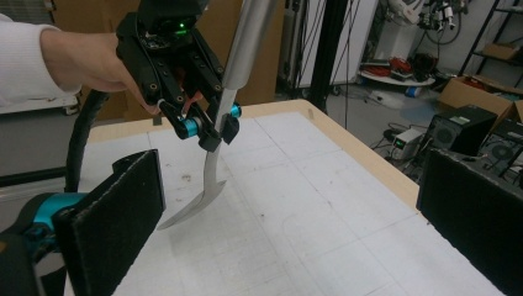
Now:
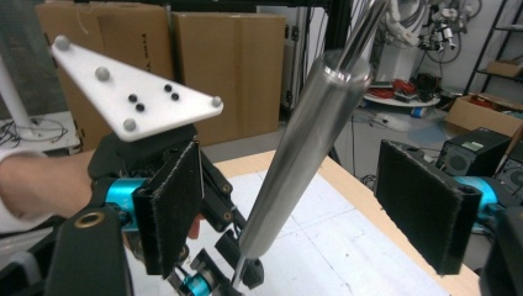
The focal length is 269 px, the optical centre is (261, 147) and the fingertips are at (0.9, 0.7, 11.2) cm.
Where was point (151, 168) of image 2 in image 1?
[164, 38]
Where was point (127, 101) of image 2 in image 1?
out of view
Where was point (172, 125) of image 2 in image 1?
out of view
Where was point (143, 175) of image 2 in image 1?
[157, 43]
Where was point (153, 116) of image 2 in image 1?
out of view
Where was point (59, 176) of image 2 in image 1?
[90, 42]
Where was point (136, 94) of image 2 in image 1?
out of view
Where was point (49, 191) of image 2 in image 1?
[83, 54]
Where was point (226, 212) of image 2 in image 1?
[217, 84]
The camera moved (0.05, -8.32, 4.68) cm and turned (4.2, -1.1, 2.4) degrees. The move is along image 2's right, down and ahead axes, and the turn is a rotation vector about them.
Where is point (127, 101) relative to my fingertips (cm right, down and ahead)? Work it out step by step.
Match in image 1: out of view, so can't triangulate
Estimated depth: about 13.6 cm
Right of the camera = (x - centre x) * depth / focal length = (127 - 261) * 13.6 / 269 = -6.8 cm
Down from the camera = (y - centre y) * depth / focal length = (101 - 147) * 13.6 / 269 = -2.3 cm
Offset = (right, down, depth) - fingertips = (-6.8, -2.3, 13.6) - (0.9, 0.7, 11.2) = (-7.7, -3.0, 2.4) cm
Between the fingers? no
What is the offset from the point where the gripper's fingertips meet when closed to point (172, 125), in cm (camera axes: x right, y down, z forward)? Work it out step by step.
Match in image 1: out of view, so can't triangulate
Estimated depth: about 14.2 cm
Right of the camera = (x - centre x) * depth / focal length = (172 - 261) * 14.2 / 269 = -4.7 cm
Down from the camera = (y - centre y) * depth / focal length = (125 - 147) * 14.2 / 269 = -1.2 cm
Offset = (right, down, depth) - fingertips = (-4.7, -1.2, 14.2) - (0.9, 0.7, 11.2) = (-5.6, -1.9, 3.0) cm
Between the fingers? no
